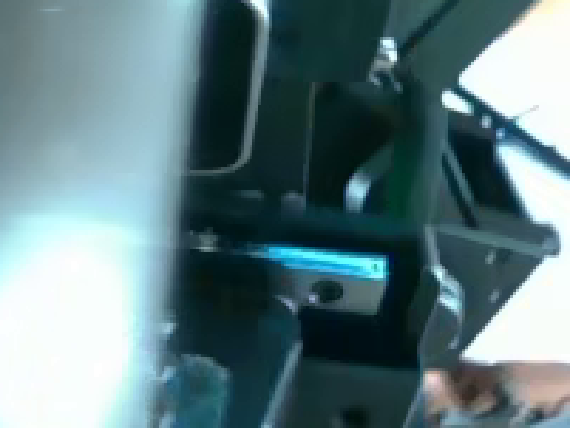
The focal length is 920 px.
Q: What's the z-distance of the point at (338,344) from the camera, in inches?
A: ~6.9 in.
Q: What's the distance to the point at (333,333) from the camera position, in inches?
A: ~6.9 in.
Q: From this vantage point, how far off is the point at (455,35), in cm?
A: ~22.3 cm.
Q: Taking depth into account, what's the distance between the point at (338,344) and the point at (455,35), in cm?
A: ~8.8 cm.
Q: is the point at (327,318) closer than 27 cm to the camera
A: Yes.
